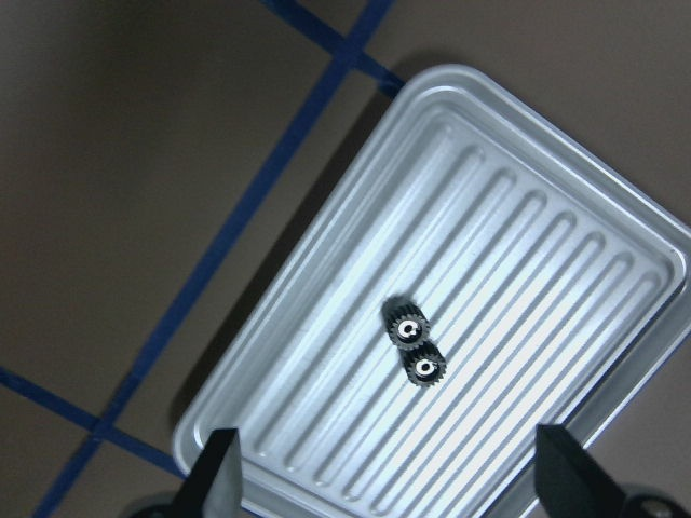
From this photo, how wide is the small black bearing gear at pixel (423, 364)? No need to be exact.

Something like 0.02 m.

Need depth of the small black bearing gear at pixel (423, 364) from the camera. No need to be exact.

0.27 m from the camera.

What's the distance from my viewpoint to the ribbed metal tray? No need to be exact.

0.26 m from the camera.

